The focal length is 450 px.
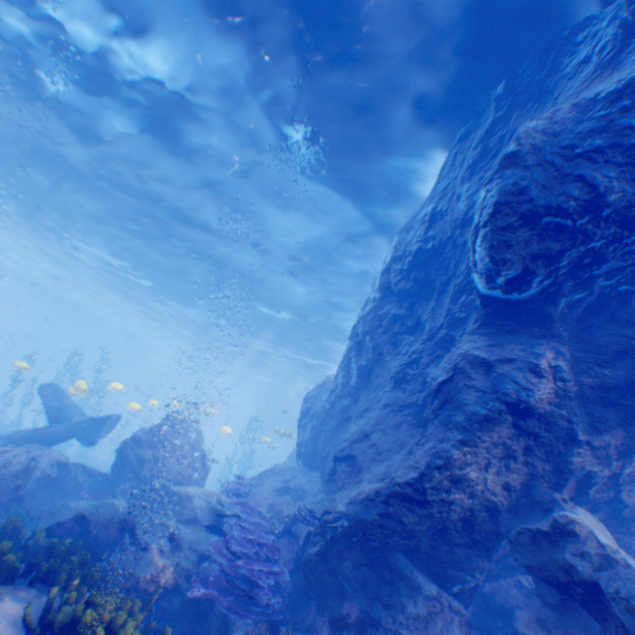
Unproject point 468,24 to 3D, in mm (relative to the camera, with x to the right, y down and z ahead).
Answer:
(2585, -5053, 8693)

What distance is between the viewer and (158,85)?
40.9 feet

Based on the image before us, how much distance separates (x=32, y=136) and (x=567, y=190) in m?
18.4

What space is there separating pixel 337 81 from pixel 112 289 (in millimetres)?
28850

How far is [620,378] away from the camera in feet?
22.6

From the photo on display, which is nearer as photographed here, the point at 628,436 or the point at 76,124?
the point at 628,436

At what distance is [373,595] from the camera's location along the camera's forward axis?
22.7ft

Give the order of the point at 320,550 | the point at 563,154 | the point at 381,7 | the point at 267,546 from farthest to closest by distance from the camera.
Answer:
the point at 381,7, the point at 267,546, the point at 320,550, the point at 563,154

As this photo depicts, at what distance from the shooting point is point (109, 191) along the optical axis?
1909 cm

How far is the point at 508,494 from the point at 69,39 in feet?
47.8

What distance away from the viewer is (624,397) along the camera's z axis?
693 cm

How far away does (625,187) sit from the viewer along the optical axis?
6.10 meters

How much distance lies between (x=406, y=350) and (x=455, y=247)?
2.49m

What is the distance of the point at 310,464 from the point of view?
47.3 feet

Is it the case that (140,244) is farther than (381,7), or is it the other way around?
(140,244)

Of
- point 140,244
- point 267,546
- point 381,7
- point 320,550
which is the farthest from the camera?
point 140,244

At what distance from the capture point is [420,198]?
13179mm

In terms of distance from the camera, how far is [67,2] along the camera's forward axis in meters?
11.0

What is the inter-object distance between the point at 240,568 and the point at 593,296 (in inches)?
287

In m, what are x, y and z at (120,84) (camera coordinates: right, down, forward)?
(-5.56, -6.43, 12.90)

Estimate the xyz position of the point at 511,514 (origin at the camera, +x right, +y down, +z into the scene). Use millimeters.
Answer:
(2945, 3042, 6785)

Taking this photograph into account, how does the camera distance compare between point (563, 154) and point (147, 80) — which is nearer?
point (563, 154)

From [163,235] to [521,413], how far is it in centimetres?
1866
